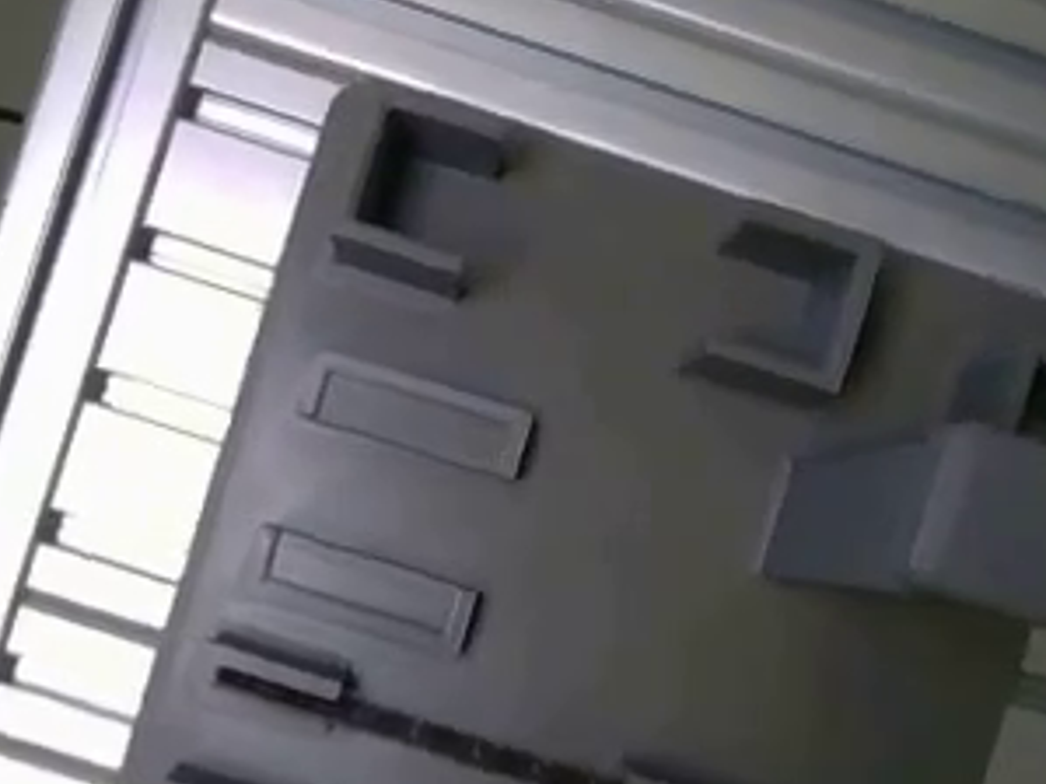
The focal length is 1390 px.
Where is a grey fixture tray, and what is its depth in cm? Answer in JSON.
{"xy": [491, 666], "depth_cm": 35.9}
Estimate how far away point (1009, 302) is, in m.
0.363
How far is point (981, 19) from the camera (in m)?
0.365
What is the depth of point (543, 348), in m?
0.359
